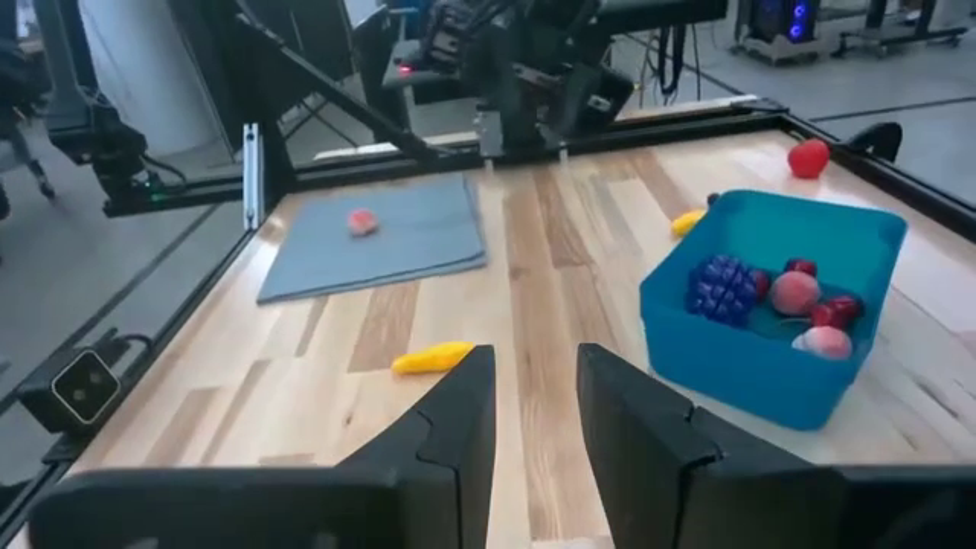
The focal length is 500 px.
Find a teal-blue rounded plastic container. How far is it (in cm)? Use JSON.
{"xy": [740, 365], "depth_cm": 29.1}
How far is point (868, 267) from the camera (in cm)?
37.7
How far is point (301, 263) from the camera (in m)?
0.542
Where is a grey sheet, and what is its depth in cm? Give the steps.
Location: (424, 243)
Opposite edges: (277, 253), (477, 219)
Span in the image = sqrt((477 - 277)^2 + (253 - 219)^2) = 203 px
True span ≈ 23.4 cm
Distance = focal length * true span / span in the image = 500 * 23.4 / 203 = 57.6 cm
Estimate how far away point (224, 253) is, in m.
0.587
